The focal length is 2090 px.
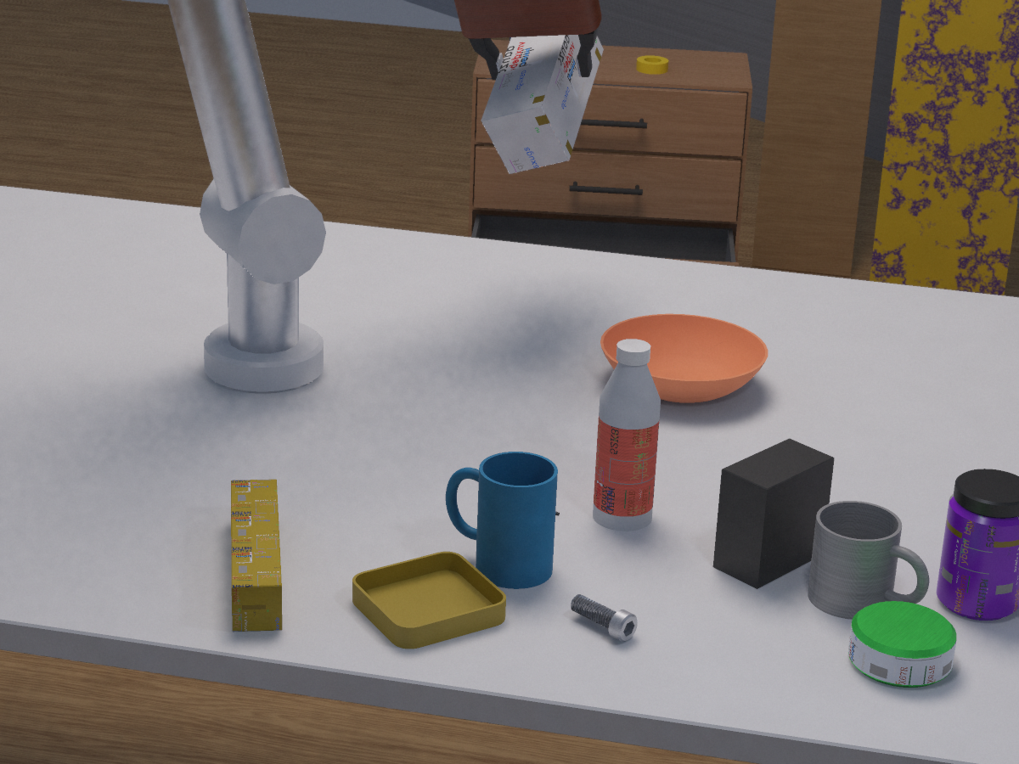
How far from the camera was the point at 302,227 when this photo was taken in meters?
2.090

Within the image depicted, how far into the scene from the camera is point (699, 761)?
299.3cm

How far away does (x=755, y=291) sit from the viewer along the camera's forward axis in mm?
2446

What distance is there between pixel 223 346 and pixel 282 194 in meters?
0.188

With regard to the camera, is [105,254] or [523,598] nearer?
[523,598]

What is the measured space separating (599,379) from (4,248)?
76.5cm

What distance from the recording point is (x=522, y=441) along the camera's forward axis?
6.762 ft

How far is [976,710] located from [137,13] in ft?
17.614

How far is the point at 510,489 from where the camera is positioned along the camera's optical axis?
1760 millimetres

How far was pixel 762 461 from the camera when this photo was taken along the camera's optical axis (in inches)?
71.68

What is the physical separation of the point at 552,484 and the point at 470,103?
13.657 ft

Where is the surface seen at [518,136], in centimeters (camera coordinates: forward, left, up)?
(215.9, -0.9, 25.4)

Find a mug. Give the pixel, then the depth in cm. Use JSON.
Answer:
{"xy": [858, 558], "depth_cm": 175.0}

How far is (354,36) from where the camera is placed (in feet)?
21.111

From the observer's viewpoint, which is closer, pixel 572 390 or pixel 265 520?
pixel 265 520

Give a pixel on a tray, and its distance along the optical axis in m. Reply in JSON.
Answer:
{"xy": [428, 599], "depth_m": 1.772}

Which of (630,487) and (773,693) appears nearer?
(773,693)

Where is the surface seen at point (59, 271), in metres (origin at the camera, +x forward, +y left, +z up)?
(2.423, 0.523, 0.129)

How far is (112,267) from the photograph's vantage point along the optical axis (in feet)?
8.000
